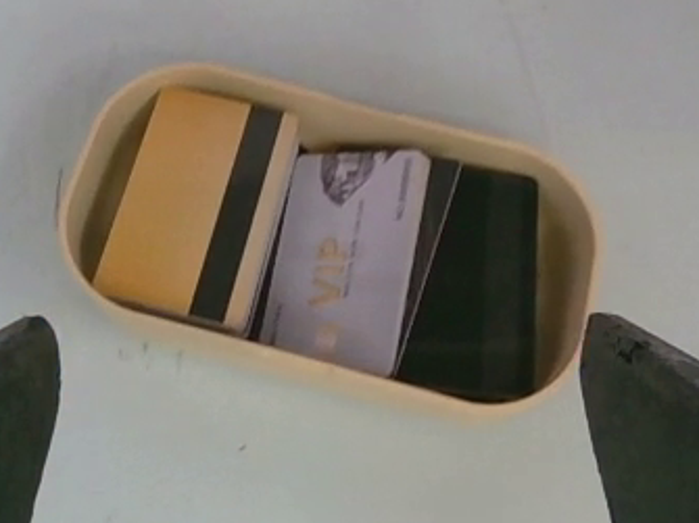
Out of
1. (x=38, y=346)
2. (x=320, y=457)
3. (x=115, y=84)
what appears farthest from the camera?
(x=115, y=84)

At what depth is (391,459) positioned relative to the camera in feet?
1.095

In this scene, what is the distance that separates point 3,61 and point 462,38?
199 millimetres

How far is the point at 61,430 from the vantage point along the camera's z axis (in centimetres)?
32.7

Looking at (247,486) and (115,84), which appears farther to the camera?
(115,84)

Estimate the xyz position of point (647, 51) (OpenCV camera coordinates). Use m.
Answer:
(0.134, -0.095, 0.402)

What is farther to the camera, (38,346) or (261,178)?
(261,178)

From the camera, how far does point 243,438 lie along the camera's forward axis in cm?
33.2

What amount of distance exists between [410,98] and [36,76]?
0.523 feet

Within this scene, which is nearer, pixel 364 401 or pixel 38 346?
pixel 38 346

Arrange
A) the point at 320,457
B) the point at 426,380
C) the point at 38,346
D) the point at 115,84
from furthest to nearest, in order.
the point at 115,84, the point at 320,457, the point at 426,380, the point at 38,346

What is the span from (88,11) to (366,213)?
0.527 feet

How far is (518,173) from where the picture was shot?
340 mm

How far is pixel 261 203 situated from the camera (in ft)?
1.068

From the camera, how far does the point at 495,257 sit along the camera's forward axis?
33.0 centimetres

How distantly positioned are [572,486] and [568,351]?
0.190 ft

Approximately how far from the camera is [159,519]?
320mm

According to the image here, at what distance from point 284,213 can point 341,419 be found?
0.267ft

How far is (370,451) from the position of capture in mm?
334

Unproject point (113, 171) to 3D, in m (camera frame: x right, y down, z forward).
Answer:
(-0.087, -0.033, 0.329)

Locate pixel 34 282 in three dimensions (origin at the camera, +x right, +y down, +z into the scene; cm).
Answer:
(-12.2, 0.8, 34.5)

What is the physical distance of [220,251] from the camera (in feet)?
1.043

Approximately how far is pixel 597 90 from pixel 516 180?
0.277ft
